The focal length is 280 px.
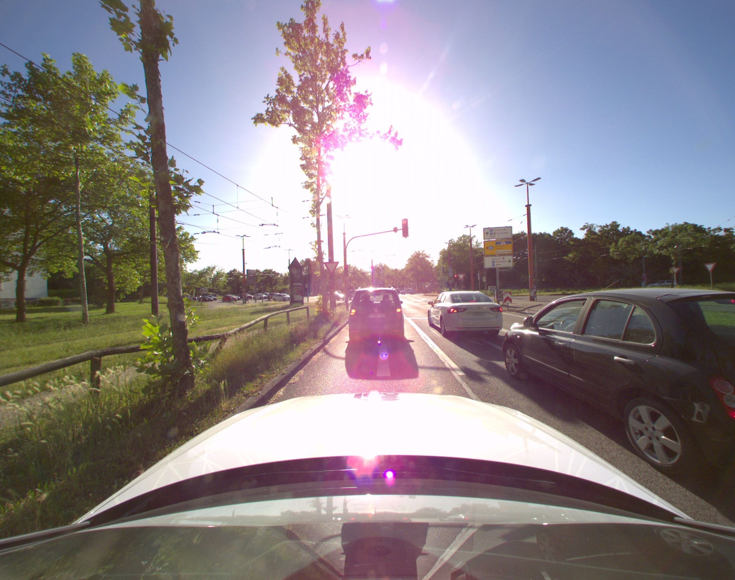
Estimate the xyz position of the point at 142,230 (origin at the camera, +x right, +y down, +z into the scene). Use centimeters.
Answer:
(-2014, -499, 2407)

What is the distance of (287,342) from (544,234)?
71.6 metres

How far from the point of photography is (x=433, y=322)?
422 inches

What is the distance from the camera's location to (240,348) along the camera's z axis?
17.4 feet

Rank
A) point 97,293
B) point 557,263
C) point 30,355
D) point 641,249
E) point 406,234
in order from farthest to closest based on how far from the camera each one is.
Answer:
point 557,263 → point 641,249 → point 97,293 → point 406,234 → point 30,355

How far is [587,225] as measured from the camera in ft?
208

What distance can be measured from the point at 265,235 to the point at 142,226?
35.7 ft

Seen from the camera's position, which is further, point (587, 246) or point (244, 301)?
point (587, 246)

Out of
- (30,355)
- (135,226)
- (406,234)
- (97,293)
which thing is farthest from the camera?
(97,293)

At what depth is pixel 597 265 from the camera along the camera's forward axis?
5775 centimetres

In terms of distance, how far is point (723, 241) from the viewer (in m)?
48.5

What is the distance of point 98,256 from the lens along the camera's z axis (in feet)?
92.8

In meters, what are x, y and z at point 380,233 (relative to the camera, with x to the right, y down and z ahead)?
(0.53, -3.51, 17.68)

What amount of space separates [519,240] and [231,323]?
66.8 meters

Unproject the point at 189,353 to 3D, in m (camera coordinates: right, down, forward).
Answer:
(-2.53, 0.89, 3.79)

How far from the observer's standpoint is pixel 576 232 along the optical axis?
66.4m

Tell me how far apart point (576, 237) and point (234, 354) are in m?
82.7

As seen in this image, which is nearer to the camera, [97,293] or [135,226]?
[135,226]

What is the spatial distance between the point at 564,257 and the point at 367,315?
76642 mm

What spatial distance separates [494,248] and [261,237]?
1950 centimetres

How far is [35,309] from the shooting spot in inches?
1196

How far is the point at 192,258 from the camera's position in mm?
29615

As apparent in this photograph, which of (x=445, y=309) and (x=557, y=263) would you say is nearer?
(x=445, y=309)
